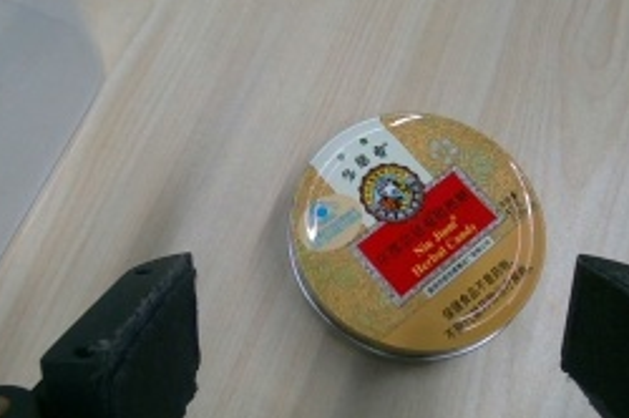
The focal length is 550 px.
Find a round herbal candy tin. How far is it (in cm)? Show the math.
Location: (418, 227)
Endpoints: (314, 158), (517, 311)
Apparent size = √((517 − 314)² + (311 − 158)²) = 254 px
Actual size ≈ 6.9 cm
Distance = focal length × actual size / apparent size = 550 × 6.9 / 254 = 14.9 cm
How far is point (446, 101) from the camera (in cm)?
19.2
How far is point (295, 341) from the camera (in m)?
0.162
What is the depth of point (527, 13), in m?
0.206
